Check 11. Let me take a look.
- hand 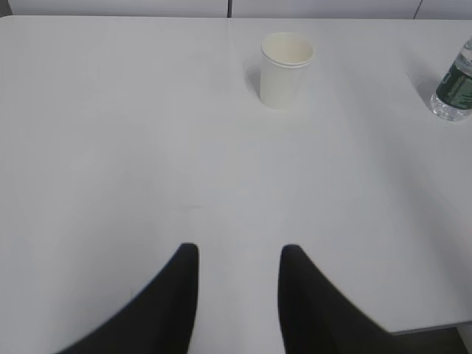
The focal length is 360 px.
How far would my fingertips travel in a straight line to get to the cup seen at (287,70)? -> 0.38m
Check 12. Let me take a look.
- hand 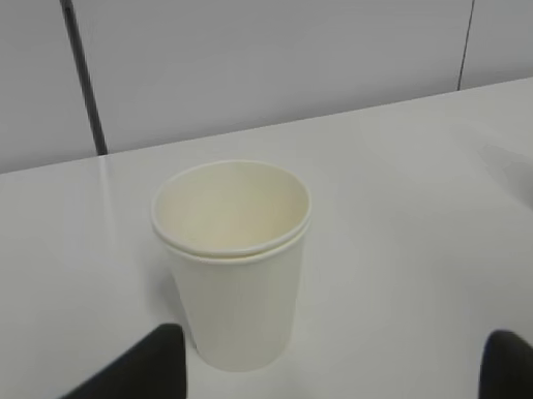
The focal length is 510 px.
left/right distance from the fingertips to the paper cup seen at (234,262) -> left 0.04m
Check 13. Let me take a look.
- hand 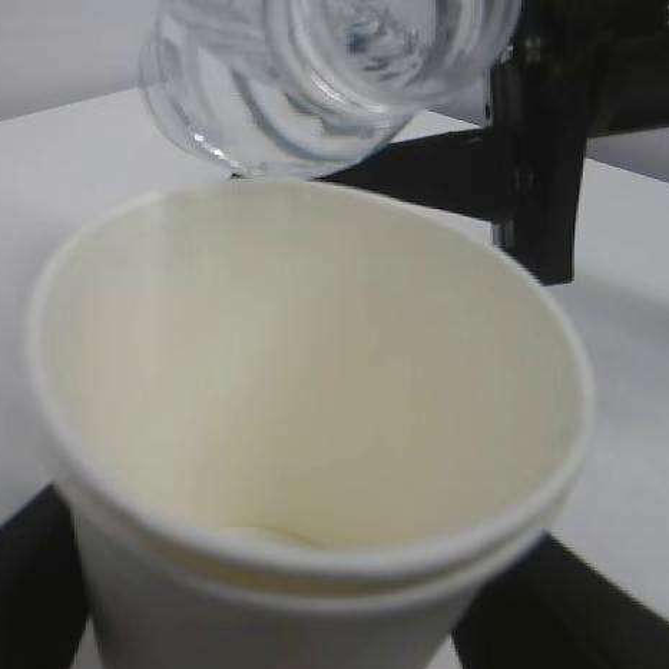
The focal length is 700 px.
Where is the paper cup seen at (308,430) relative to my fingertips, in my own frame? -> right 0.01m, then up 0.00m, then forward 0.02m
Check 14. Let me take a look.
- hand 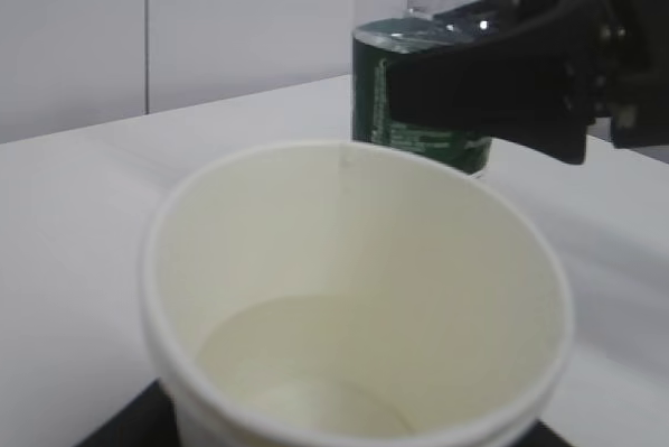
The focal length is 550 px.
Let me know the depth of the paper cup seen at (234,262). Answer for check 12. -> 0.20m
